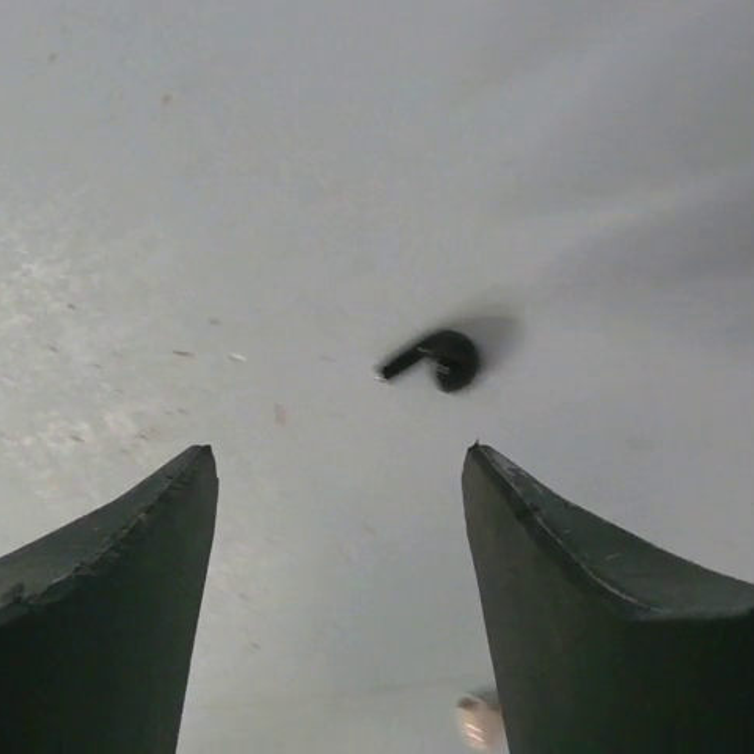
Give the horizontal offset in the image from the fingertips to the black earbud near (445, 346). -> Right: 2.9 cm
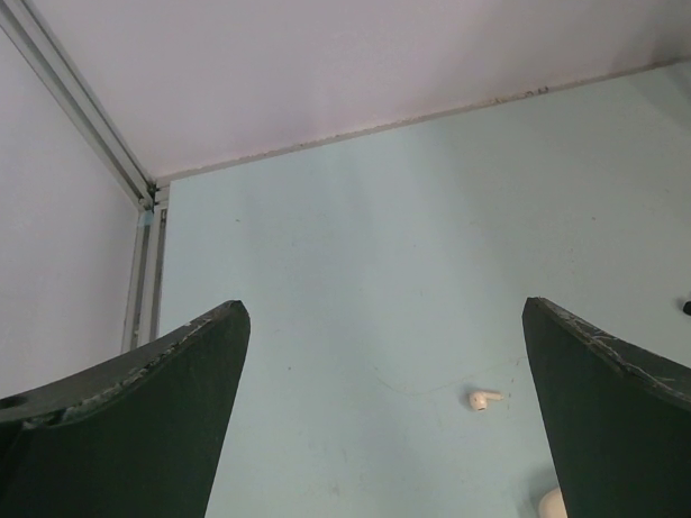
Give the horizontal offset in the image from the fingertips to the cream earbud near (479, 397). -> Right: 8.6 cm
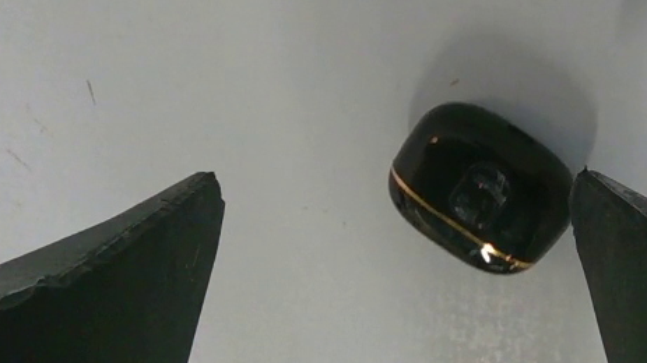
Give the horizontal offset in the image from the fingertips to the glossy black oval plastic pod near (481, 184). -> Right: 2.4 cm
